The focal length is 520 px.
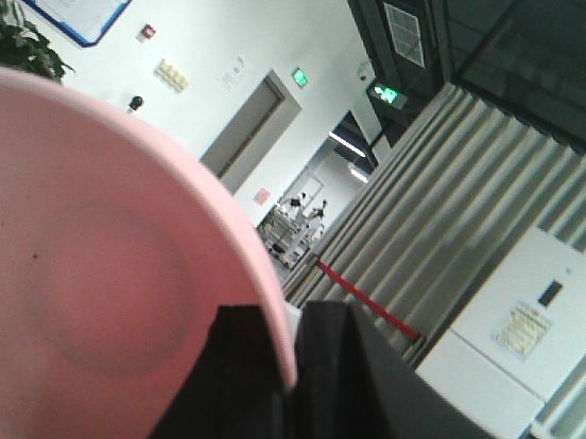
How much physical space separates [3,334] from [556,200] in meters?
3.853

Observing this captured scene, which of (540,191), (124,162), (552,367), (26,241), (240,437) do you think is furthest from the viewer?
(540,191)

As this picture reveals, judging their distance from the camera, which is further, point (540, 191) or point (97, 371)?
point (540, 191)

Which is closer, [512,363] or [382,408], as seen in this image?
[382,408]

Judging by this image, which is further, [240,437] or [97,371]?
[97,371]

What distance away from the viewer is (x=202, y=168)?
11.3cm

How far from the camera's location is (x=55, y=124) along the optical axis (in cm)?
11.7

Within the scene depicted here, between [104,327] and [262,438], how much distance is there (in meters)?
0.094

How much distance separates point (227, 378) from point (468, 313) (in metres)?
3.043

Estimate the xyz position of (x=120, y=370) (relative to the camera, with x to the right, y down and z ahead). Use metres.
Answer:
(-0.050, 0.043, 0.151)

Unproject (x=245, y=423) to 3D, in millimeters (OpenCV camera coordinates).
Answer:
(-7, 29, 76)

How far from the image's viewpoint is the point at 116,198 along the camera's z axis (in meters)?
0.139

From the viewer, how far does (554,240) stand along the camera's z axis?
284.4 centimetres

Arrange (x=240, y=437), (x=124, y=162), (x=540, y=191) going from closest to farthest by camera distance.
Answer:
(x=240, y=437) → (x=124, y=162) → (x=540, y=191)

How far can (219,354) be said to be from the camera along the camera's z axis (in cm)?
9.3

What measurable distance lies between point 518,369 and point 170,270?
9.678 feet

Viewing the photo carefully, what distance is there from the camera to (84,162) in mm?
129

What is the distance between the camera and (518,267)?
2883 millimetres

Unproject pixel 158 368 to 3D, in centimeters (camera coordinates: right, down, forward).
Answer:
(-3.8, 4.2, 14.9)

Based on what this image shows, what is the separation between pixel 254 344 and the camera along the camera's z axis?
9.6cm

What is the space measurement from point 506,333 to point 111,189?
2984mm

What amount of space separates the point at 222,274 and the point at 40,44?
322.0cm

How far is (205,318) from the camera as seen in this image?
144 millimetres
